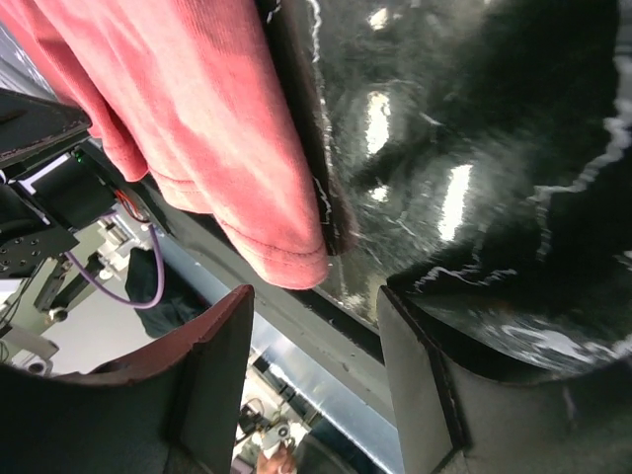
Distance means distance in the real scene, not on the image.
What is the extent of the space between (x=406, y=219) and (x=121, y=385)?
8.1cm

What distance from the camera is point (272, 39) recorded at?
0.311 feet

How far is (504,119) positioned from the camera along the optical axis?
0.068 m

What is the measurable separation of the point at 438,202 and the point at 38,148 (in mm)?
278

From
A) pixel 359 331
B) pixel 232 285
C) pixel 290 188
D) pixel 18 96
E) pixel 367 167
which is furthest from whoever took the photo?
pixel 232 285

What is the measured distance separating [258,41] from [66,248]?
388 mm

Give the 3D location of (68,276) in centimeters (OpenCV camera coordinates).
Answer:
(-84.4, 11.7, 128.6)

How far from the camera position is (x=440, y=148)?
0.082 metres

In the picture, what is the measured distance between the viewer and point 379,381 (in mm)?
249

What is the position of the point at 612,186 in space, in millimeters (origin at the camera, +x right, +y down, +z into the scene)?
(48, -9, 62)

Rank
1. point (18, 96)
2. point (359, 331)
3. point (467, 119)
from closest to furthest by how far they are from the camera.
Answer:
point (467, 119) → point (359, 331) → point (18, 96)

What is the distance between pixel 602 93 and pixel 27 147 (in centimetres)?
30.8

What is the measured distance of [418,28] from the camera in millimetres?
67

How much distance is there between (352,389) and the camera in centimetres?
32.2

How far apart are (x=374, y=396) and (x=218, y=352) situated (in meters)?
0.215

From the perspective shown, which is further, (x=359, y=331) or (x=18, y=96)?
(x=18, y=96)

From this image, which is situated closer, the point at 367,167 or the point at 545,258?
the point at 545,258

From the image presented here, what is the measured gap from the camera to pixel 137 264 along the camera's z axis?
760 mm

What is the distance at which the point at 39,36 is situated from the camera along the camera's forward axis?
174 mm

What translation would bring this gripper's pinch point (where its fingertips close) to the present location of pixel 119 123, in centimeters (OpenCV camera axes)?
(-10.4, -8.1, 5.3)

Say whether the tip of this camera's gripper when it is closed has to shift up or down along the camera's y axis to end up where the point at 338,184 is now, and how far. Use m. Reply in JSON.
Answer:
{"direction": "up", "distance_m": 0.037}

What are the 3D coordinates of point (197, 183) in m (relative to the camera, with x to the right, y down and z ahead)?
(-0.051, -0.024, 0.160)

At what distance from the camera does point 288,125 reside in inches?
4.30

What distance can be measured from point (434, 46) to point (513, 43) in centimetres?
1.4

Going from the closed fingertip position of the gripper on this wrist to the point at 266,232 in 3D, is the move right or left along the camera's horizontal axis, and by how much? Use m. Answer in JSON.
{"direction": "left", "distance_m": 0.019}

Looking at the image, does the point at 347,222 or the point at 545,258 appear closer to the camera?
the point at 545,258

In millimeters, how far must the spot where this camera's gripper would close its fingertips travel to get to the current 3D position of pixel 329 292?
52
